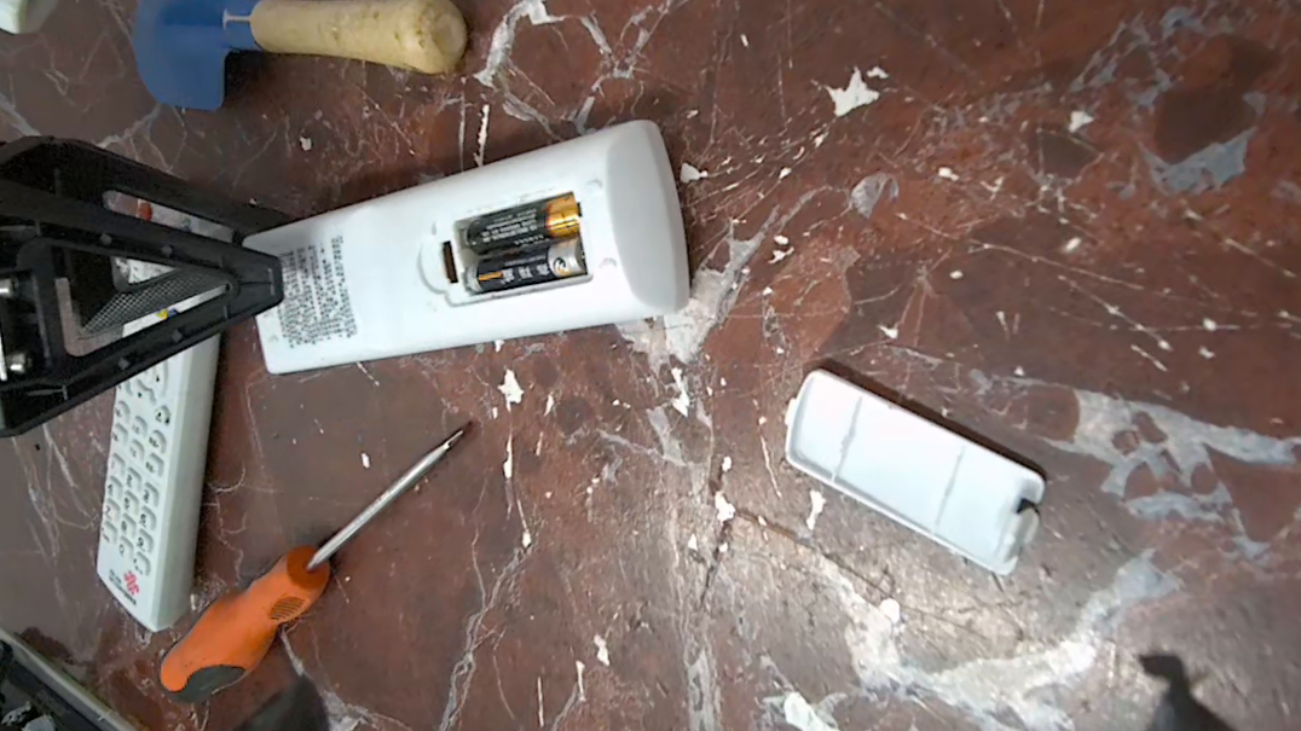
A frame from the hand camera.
Operator: Seen through the front of a slide of this image, which side holds the white remote, left or right?
Robot: Left.
Operator: For someone looking through this camera's viewfinder, is the white remote on their right or left?
Robot: Left.
